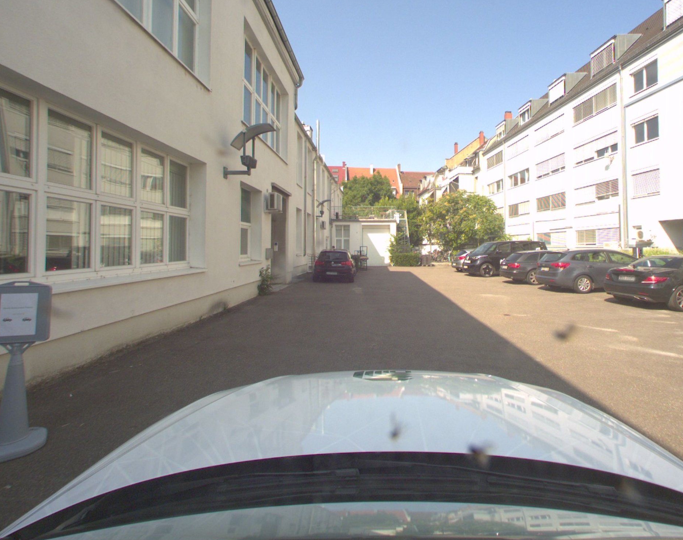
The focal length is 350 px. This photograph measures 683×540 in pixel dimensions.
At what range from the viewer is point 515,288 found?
12.4 m

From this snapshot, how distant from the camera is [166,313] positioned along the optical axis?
20.9 feet

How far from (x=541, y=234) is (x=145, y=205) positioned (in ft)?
107

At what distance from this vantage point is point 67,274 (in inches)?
186

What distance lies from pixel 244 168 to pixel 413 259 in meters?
20.8

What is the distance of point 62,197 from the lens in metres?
4.59

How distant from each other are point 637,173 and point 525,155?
13.2 metres

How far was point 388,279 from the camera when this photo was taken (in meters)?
16.5

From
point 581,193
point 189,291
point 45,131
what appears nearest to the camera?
point 45,131

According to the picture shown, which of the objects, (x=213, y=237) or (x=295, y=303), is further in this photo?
(x=295, y=303)

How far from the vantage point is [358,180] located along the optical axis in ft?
205

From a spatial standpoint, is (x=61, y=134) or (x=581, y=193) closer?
(x=61, y=134)

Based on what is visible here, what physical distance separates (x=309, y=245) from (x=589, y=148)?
67.7 feet

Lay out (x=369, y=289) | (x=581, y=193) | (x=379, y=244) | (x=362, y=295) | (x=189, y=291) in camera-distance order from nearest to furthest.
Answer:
1. (x=189, y=291)
2. (x=362, y=295)
3. (x=369, y=289)
4. (x=581, y=193)
5. (x=379, y=244)

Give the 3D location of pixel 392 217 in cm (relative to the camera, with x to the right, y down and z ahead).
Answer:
(529, -529, 3526)

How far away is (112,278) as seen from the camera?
17.8ft

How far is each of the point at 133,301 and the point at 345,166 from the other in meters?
75.2

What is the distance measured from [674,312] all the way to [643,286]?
779 millimetres

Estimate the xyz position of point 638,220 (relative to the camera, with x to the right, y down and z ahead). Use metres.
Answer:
(17.52, -2.81, 19.05)

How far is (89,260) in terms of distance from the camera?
17.6 feet

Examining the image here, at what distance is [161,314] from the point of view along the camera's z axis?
6.20 m

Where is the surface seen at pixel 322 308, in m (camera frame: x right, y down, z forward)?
(-0.42, 0.89, 8.77)
